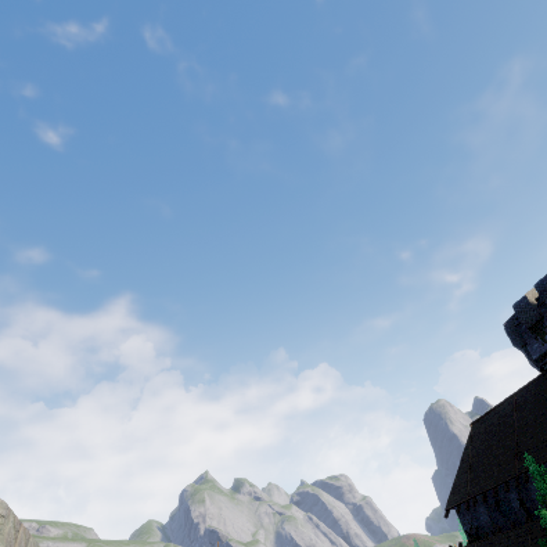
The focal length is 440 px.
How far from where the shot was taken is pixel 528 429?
28377 mm

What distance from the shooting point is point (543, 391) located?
93.8ft

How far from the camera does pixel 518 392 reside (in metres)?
31.3

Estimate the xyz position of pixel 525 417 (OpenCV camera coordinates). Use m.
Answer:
(18.08, 10.42, 29.29)

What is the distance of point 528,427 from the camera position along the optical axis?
28500 mm

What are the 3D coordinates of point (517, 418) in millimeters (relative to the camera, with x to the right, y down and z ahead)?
(17967, 10810, 30152)

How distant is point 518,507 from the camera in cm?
2771

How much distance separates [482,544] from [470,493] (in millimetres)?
3661

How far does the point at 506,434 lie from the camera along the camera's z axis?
1208 inches

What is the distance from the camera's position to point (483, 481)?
30.9 meters

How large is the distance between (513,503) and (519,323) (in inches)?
496

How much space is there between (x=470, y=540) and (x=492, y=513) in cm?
278

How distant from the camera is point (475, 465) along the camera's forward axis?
3285cm

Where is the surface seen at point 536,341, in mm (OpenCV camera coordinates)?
(16738, 4417, 26061)

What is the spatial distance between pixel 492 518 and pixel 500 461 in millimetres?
4382

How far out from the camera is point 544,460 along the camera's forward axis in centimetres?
2544
